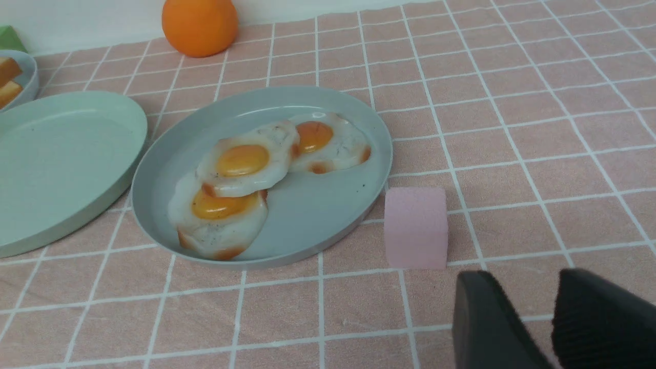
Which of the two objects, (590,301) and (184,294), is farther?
(184,294)

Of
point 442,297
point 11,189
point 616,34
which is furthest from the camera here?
point 616,34

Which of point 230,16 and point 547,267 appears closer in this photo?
point 547,267

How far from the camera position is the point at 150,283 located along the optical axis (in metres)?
0.288

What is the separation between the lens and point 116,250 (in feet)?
1.022

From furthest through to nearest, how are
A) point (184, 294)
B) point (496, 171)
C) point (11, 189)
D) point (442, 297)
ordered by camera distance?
point (11, 189) > point (496, 171) > point (184, 294) > point (442, 297)

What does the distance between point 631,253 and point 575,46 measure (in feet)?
0.777

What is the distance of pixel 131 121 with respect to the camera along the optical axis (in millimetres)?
405

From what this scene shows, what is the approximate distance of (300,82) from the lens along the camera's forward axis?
1.421 feet

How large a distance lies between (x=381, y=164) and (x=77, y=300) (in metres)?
0.214

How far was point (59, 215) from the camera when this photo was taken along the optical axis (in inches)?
13.40

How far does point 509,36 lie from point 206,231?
1.113 feet

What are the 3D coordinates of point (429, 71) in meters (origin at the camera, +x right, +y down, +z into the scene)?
(0.083, -0.111, 0.423)

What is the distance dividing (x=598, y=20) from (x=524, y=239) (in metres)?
0.295

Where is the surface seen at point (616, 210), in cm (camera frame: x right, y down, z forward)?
(17.0, 1.1, 28.5)

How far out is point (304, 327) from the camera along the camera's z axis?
25.3 centimetres

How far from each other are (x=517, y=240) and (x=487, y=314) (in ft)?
0.680

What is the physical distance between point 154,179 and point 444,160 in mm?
212

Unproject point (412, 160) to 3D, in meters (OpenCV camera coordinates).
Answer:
(0.055, -0.024, 0.341)

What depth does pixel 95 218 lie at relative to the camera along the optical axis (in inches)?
13.21

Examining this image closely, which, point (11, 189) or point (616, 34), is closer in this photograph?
point (11, 189)

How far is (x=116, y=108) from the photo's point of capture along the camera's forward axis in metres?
0.418

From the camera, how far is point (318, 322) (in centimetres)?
25.4
